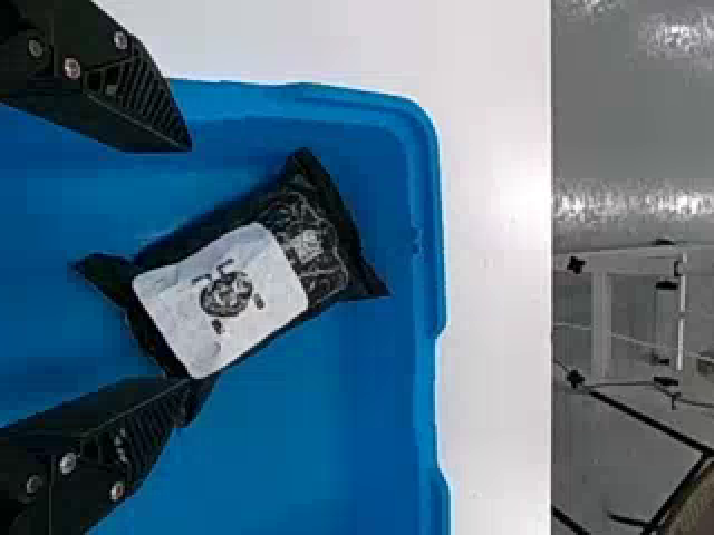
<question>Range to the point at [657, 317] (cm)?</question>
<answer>It's about 194.1 cm away.</answer>
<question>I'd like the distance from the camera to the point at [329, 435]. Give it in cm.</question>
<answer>I'd say 31.1 cm.</answer>
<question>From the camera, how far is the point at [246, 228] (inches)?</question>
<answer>9.2 in, roughly.</answer>
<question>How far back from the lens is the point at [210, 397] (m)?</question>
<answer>Maybe 0.269 m.</answer>
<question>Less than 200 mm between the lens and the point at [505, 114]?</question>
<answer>no</answer>
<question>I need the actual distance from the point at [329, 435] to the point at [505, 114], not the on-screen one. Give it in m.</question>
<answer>Looks like 0.270 m.</answer>
